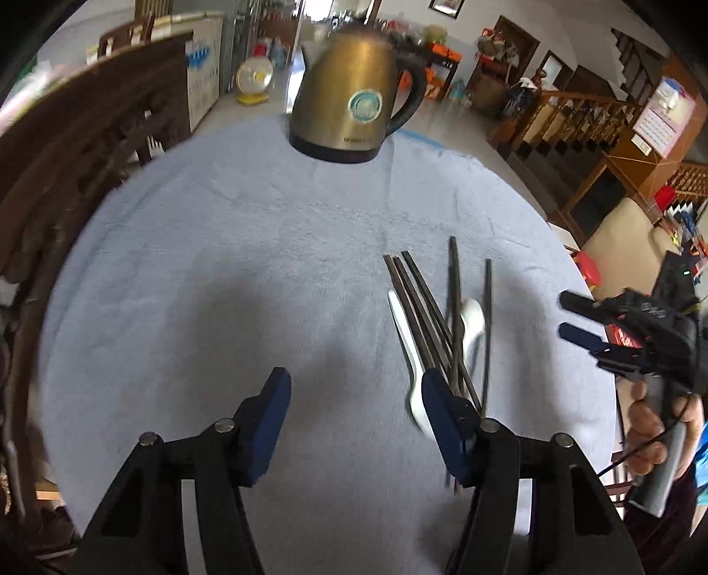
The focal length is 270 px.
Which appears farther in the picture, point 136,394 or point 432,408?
point 136,394

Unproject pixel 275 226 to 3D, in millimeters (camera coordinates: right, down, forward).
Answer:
(-83, -83, 274)

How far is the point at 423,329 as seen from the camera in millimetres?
253

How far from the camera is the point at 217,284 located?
224mm

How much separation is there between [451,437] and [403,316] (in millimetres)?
180

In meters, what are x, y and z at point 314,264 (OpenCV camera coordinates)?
(-0.038, -0.038, 0.260)

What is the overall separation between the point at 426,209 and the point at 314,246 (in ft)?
0.58

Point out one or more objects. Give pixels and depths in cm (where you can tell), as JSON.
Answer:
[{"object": "grey tablecloth", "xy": [248, 247], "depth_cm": 25.2}, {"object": "brass kettle", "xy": [354, 97], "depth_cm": 28.7}, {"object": "dark carved sideboard", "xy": [67, 146]}]

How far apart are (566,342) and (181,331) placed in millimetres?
461

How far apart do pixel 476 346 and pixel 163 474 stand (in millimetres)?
275

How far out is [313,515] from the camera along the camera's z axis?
15.1 cm

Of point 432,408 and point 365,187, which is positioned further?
point 365,187

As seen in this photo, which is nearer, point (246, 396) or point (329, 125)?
point (246, 396)

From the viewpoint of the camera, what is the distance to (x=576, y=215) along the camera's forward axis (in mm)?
1547

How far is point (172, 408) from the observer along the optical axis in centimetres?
16.3

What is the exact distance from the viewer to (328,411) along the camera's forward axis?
19.5cm

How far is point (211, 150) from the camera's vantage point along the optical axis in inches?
12.80

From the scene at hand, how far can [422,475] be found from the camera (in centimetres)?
18.3
